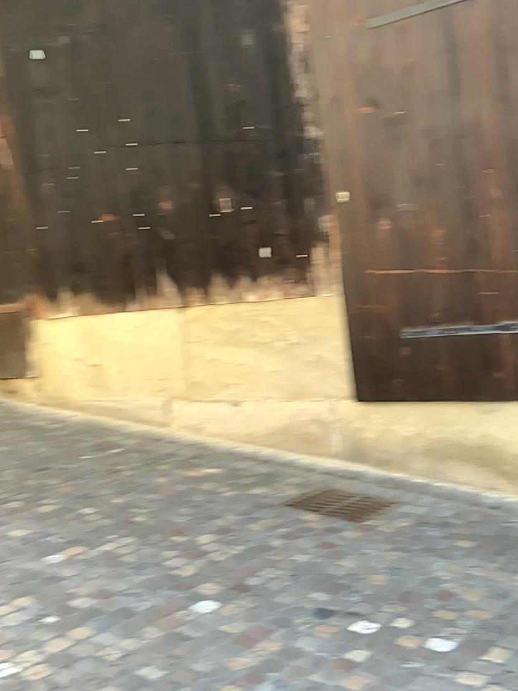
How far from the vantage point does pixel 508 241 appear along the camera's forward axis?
4.71 m

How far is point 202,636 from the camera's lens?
3.58m

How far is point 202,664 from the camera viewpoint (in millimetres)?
3377

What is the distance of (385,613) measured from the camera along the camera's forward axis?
3.71 meters

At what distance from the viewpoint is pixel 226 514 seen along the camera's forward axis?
4.87 metres

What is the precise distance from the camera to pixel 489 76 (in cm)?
465

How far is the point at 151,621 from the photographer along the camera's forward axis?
372cm

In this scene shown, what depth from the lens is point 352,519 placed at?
4.75 m

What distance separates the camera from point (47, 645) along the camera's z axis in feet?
11.7
